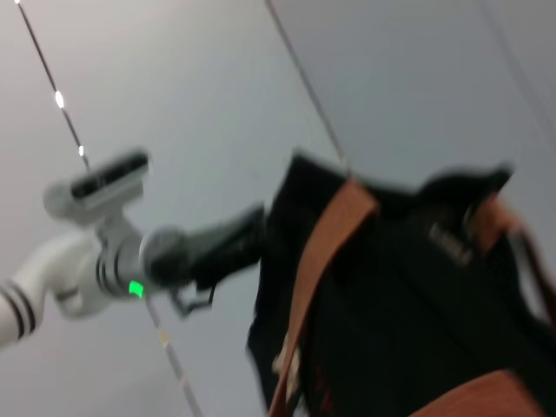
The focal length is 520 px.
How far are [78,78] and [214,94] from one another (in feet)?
0.700

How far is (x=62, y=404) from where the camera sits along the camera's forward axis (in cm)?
72.6

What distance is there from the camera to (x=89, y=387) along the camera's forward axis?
0.740 m

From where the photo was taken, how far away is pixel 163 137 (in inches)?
33.48

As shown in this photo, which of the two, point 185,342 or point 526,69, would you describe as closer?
point 526,69

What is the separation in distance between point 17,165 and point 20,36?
8.13 inches

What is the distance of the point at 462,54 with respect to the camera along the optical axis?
646 millimetres

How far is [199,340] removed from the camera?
31.38 inches

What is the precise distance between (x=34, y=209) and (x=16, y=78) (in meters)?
0.206

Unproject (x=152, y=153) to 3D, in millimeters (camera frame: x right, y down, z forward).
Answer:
(-208, -90, 837)

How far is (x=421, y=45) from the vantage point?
27.52 inches

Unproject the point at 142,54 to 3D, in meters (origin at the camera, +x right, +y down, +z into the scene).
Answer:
(-0.233, -0.256, 0.873)

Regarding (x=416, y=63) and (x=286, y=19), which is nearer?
(x=416, y=63)

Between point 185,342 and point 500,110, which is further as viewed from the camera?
point 185,342

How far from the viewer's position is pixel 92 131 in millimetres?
817

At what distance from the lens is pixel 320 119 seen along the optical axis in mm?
953

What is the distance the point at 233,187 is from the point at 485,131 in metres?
0.399

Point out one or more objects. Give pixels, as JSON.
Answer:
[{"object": "bag", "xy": [391, 313]}]
